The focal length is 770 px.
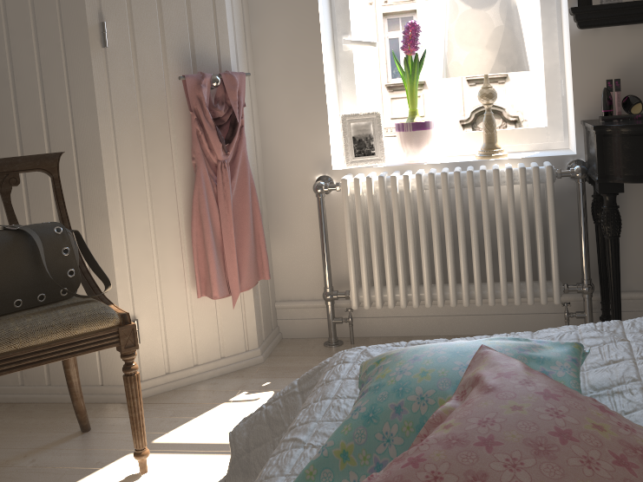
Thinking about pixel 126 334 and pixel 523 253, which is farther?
pixel 523 253

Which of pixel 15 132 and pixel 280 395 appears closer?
pixel 280 395

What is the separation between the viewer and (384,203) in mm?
2910

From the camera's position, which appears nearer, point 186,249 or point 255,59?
point 186,249

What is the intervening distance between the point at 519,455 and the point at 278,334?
8.33 feet

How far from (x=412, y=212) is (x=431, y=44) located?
756 millimetres

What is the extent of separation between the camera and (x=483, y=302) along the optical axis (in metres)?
3.06

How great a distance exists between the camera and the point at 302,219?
3.16 metres

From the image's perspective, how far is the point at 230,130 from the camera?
9.15 feet

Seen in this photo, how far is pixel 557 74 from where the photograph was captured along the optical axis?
3060mm

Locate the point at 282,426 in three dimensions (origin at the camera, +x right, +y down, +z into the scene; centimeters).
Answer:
(-8, 36, 153)

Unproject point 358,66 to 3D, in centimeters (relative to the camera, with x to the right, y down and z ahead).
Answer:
(16, -75, 323)

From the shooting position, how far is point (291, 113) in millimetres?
3079

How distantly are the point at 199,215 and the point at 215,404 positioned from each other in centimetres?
65

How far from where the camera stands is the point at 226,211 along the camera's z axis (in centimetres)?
279

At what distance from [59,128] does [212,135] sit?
1.69 ft

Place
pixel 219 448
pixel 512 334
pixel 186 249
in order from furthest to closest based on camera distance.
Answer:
1. pixel 186 249
2. pixel 219 448
3. pixel 512 334

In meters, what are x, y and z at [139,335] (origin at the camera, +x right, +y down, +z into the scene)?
(-0.63, 0.33, 2.72)

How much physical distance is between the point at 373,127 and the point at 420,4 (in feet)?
1.85

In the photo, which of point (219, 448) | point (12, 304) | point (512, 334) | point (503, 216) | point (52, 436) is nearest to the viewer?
point (512, 334)

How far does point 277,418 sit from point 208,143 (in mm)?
1416

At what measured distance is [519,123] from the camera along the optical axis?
314 cm

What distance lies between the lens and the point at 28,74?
2582 millimetres
